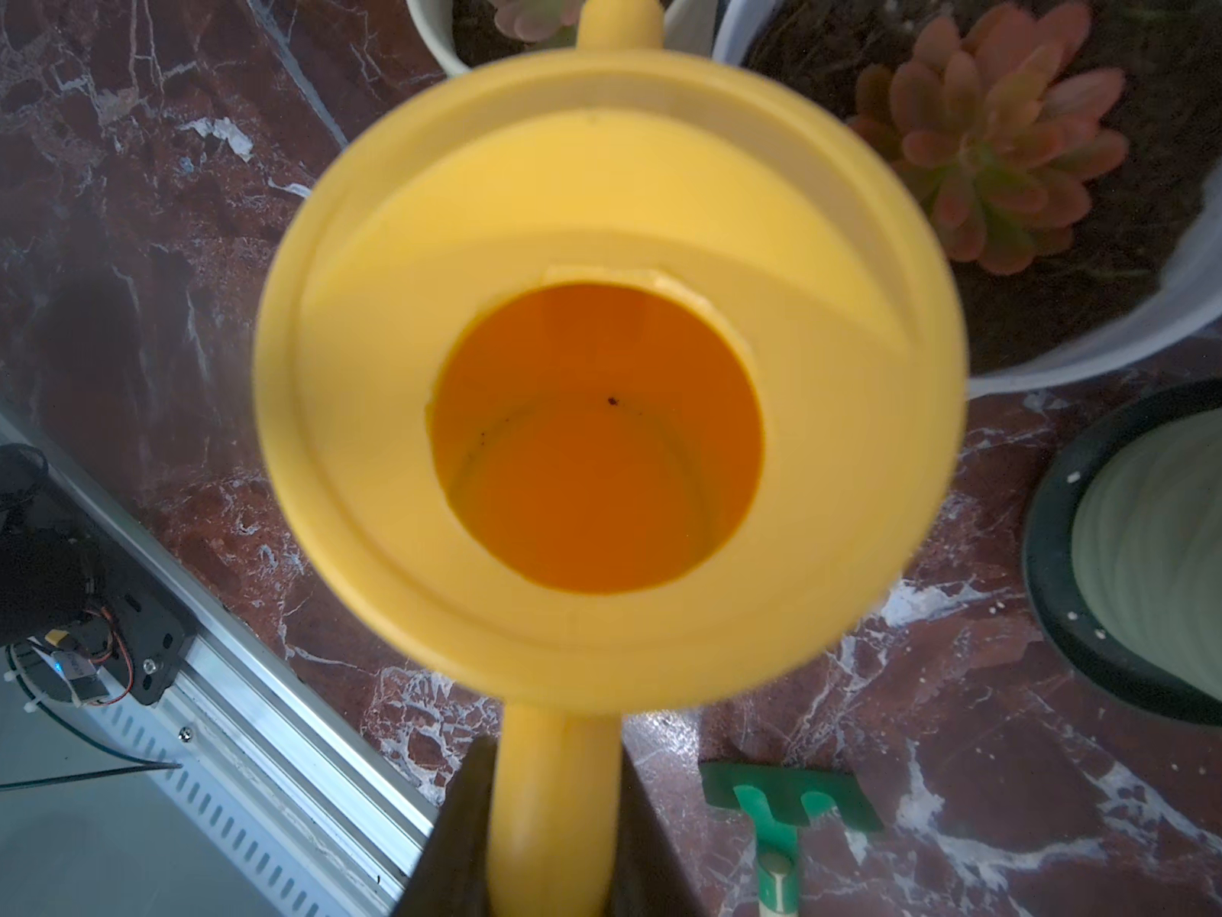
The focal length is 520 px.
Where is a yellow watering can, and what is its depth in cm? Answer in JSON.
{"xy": [716, 250], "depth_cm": 6.7}
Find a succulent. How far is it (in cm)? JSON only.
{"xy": [996, 141], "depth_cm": 12.5}
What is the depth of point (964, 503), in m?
0.230
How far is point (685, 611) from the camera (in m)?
0.057
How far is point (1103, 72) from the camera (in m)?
0.121
